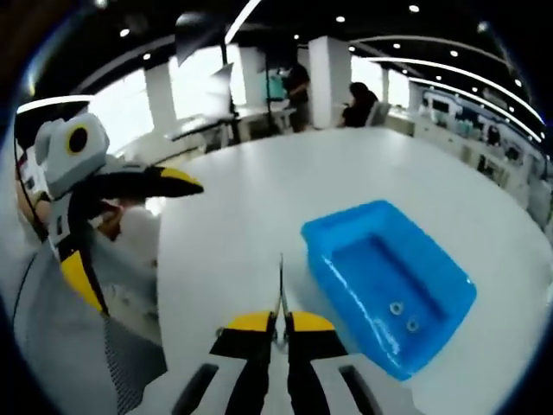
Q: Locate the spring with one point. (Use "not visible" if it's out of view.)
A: not visible
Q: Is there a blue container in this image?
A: Yes
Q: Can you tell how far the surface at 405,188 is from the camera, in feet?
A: Approximately 1.1 ft
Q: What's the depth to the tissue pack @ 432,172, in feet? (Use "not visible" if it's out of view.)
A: not visible
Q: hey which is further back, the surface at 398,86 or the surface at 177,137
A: The surface at 398,86
